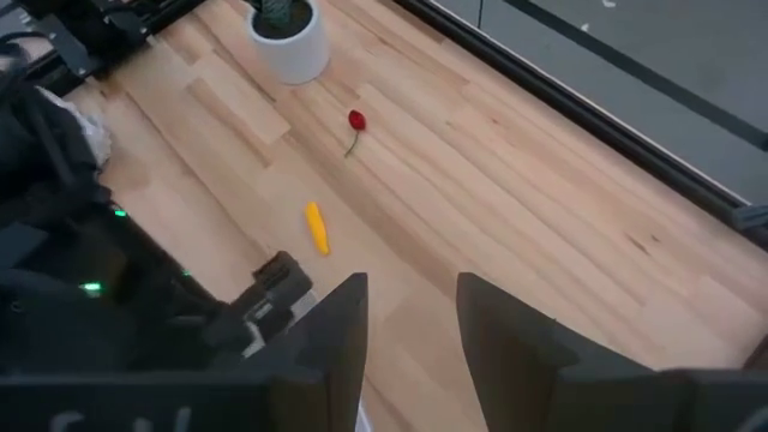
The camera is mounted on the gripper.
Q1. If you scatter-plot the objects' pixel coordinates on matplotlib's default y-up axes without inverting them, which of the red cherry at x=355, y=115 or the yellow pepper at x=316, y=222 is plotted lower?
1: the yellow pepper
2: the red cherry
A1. 2

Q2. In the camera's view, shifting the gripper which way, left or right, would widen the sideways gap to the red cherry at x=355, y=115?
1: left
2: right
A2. 2

